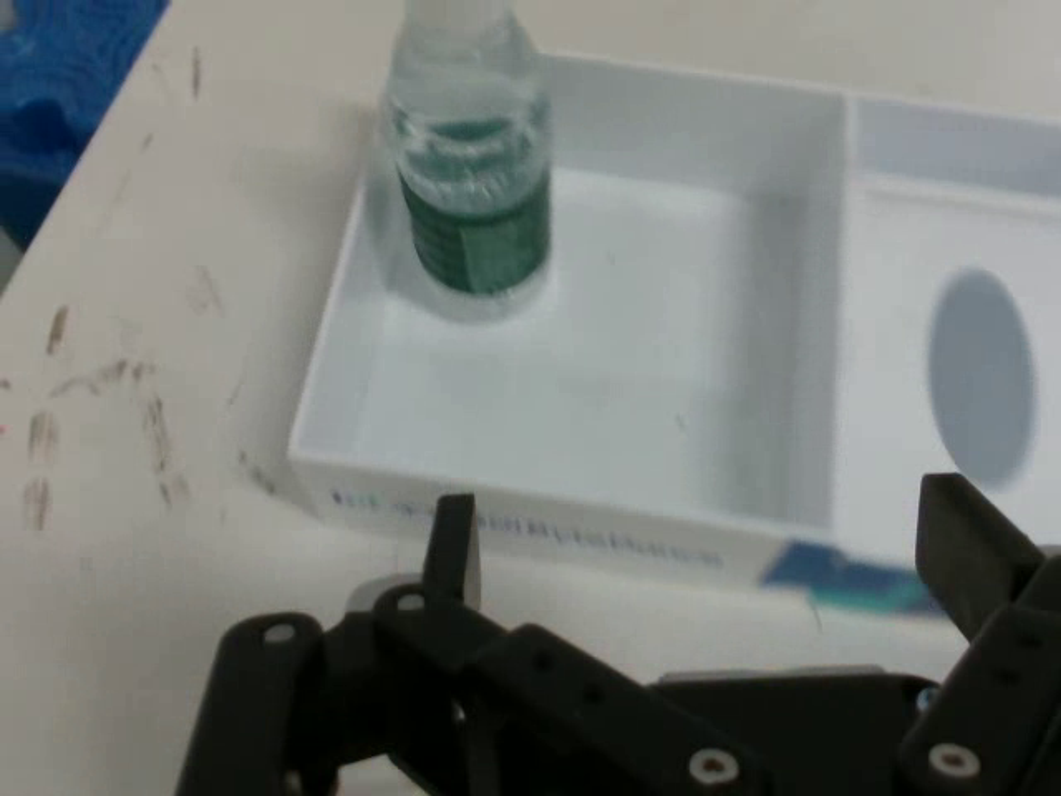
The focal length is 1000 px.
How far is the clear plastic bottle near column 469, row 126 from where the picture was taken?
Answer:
about 0.343m
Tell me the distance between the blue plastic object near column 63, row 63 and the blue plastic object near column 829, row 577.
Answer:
about 0.504m
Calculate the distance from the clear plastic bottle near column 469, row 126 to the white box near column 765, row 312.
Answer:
about 0.186m
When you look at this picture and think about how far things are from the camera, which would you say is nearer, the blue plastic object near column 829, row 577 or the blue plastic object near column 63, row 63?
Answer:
the blue plastic object near column 829, row 577
